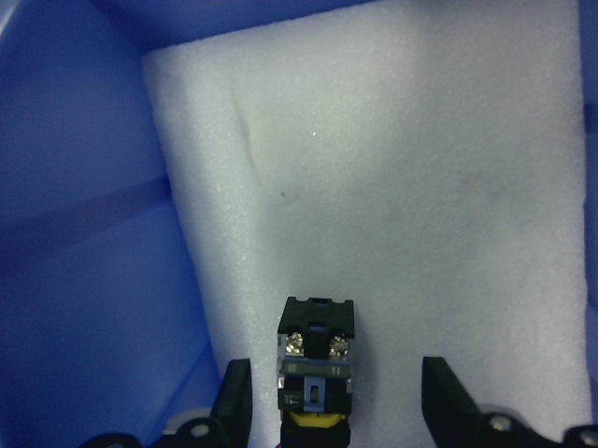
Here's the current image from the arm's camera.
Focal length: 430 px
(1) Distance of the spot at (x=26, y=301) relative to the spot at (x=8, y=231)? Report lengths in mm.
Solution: It comes to 19 mm.
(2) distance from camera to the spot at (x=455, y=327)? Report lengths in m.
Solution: Its depth is about 0.186 m.
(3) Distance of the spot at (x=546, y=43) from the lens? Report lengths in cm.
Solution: Its depth is about 16.4 cm.
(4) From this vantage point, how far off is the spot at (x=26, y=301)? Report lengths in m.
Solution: The depth is 0.114 m.
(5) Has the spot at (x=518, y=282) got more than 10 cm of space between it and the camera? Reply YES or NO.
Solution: YES
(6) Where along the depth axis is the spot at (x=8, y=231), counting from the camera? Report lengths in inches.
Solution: The spot at (x=8, y=231) sits about 4.4 in away.
